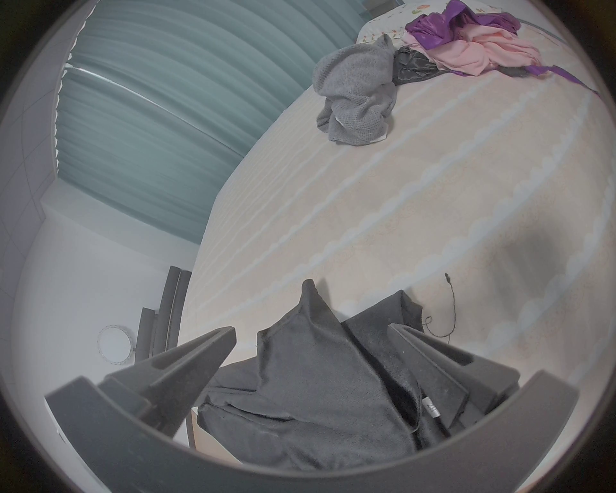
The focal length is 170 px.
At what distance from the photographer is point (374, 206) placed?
0.180 m

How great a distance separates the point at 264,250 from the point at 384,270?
232mm

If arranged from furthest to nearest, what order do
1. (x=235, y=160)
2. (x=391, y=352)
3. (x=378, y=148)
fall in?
(x=235, y=160)
(x=378, y=148)
(x=391, y=352)

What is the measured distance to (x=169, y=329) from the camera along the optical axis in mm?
1494

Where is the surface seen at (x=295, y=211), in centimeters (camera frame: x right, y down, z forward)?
(-2.2, -6.3, 29.1)

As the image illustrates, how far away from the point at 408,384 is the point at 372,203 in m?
0.181

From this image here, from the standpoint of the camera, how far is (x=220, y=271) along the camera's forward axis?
0.482 meters

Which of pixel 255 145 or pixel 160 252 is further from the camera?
pixel 160 252

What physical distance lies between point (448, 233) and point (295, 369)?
209 mm

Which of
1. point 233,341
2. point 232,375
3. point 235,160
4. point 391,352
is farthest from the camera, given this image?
point 235,160

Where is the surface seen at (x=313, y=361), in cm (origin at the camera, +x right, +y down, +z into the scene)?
(0.7, 12.1, 15.4)

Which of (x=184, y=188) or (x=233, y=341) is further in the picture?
(x=184, y=188)

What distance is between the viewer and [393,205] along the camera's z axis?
0.537 feet

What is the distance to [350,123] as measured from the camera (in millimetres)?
198

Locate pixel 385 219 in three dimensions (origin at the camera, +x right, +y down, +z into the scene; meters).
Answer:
(0.082, -0.029, 0.165)

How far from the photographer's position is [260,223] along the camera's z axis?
0.381m

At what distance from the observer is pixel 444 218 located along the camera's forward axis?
0.122 metres

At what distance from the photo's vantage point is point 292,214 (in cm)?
29.5

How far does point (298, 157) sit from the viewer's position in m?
0.377

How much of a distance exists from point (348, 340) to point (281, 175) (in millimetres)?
394

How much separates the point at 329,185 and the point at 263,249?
0.175m

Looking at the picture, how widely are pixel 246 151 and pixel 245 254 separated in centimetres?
135.0

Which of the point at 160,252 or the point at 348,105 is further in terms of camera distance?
the point at 160,252
